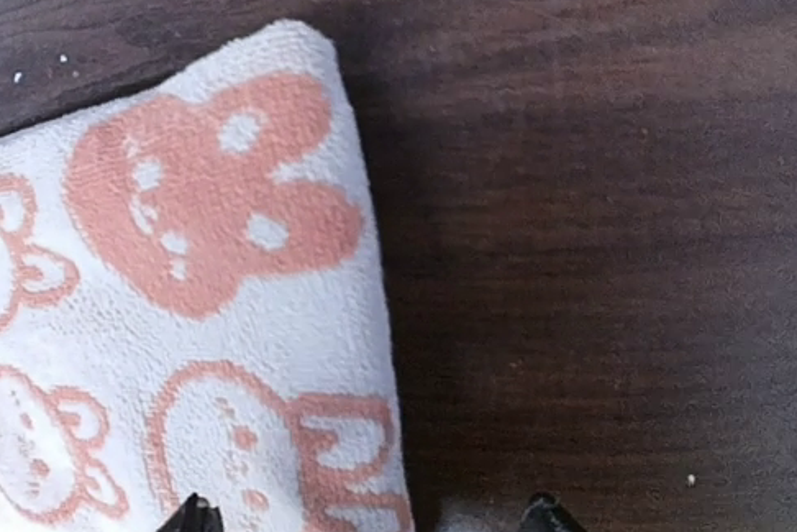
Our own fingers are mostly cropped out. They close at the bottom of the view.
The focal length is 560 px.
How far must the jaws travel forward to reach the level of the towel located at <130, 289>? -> About 40 millimetres, forward only.
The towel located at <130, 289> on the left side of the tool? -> yes
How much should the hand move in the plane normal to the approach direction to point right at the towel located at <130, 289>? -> Shift 53 millimetres left and 27 millimetres up.
